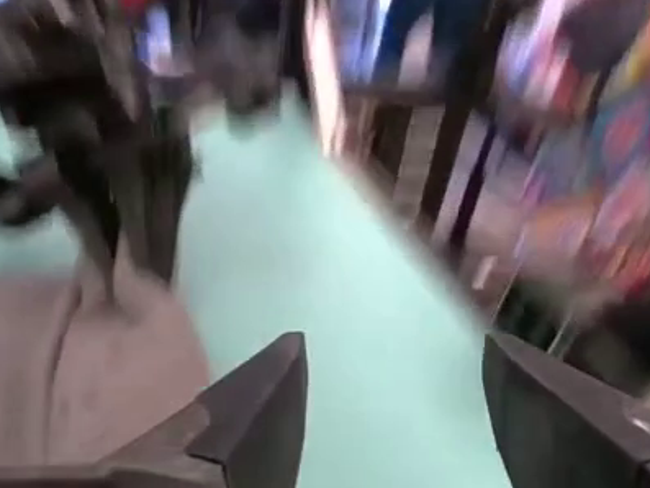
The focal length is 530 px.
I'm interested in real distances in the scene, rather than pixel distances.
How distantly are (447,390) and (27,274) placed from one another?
0.829ft

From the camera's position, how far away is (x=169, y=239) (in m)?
0.286

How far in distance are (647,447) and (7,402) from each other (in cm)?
25.5

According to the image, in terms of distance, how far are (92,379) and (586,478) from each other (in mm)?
239

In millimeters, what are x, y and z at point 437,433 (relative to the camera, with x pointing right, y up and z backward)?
(57, -94, -258)

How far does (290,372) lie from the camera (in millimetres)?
87

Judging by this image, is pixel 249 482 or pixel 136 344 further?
pixel 136 344

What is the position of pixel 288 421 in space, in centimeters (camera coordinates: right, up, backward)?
(-0.6, -2.9, -8.6)

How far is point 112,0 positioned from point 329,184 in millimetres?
253

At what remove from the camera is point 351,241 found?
0.413m

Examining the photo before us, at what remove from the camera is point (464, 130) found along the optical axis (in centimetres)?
71.9

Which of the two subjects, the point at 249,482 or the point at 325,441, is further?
the point at 325,441

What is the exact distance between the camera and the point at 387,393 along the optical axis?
0.277 meters

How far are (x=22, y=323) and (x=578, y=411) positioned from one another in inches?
11.28

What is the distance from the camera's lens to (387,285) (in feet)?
1.207

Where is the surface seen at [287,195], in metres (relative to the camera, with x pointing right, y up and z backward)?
(-0.032, 0.041, -0.465)

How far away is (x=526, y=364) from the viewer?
86mm

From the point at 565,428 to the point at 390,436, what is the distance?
0.635 ft

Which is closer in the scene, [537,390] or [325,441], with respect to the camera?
[537,390]

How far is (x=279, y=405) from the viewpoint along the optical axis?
0.262 ft

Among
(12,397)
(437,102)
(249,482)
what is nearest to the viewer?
(249,482)

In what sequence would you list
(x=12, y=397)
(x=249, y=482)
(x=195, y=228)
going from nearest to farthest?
1. (x=249, y=482)
2. (x=12, y=397)
3. (x=195, y=228)

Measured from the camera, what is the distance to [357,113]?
0.665 meters
